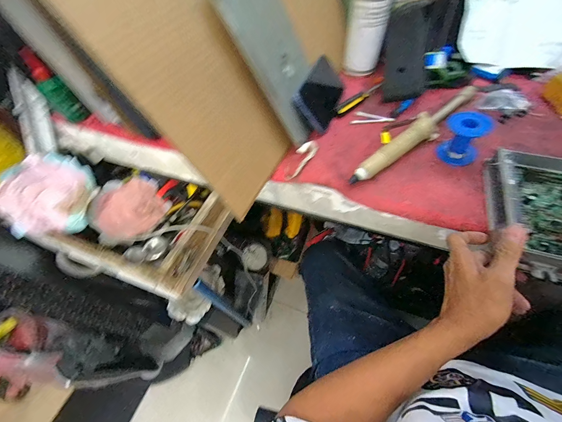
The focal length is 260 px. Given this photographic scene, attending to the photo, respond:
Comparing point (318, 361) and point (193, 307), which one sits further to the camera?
point (193, 307)

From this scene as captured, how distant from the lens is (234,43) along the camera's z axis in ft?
1.075

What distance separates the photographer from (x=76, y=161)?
504mm

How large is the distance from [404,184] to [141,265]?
434 millimetres

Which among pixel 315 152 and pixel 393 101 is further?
pixel 393 101

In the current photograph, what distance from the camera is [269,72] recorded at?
369mm

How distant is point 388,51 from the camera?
0.508 m

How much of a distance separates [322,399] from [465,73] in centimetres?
59.6

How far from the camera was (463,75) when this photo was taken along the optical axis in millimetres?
498

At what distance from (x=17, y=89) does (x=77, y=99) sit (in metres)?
0.111

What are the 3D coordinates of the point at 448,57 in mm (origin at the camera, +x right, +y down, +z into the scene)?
(338, -310, 533)

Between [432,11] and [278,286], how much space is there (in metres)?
0.917

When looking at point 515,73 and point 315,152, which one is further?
point 515,73

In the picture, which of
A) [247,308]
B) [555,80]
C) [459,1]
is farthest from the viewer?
[247,308]

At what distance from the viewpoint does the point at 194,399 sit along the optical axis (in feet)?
3.112

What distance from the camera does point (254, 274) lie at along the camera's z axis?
931mm

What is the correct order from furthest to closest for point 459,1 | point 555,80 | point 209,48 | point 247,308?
point 247,308 > point 459,1 > point 555,80 > point 209,48

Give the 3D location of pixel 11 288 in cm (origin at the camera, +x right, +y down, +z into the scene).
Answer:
(-53.0, 15.1, 51.8)

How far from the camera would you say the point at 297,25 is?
1.900ft

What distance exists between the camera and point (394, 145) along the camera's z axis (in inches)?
15.48

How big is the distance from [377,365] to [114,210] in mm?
538

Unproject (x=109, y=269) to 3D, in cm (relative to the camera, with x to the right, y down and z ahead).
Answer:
(-33.8, 11.5, 51.9)

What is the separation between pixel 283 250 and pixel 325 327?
465 millimetres
